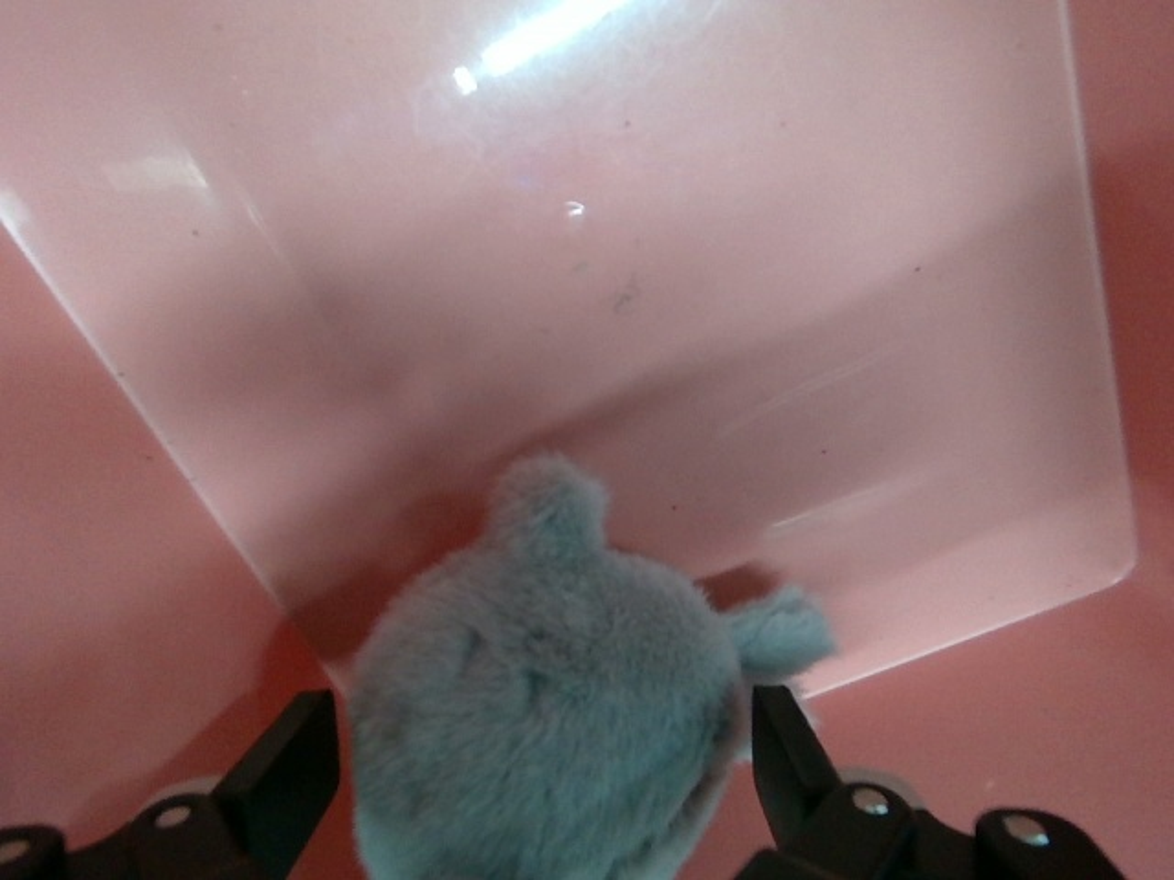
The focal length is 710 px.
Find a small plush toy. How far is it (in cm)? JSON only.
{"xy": [547, 701], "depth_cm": 13.5}
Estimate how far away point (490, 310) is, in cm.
15.8
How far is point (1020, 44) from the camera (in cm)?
14.4
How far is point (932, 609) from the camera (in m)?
0.197
